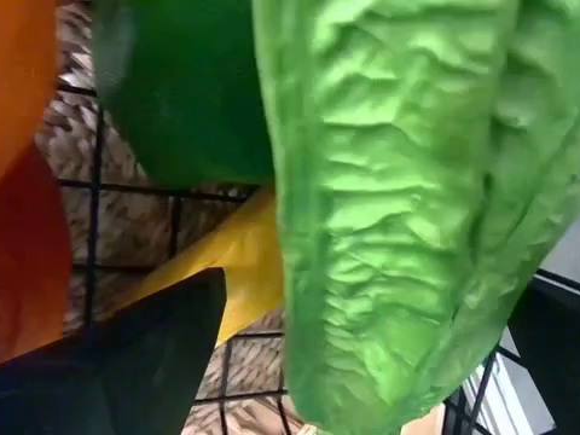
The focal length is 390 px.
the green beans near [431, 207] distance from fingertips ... 5.4 cm
